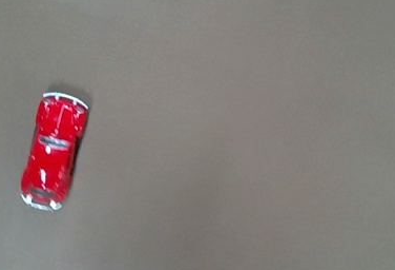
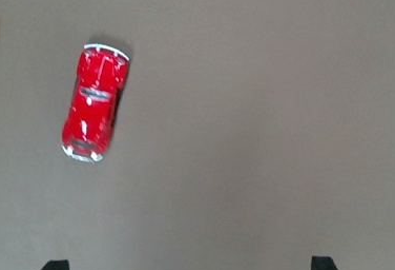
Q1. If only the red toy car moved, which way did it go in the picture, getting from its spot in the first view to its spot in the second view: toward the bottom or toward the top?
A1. Toward the top

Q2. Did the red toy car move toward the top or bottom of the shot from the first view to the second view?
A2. Top

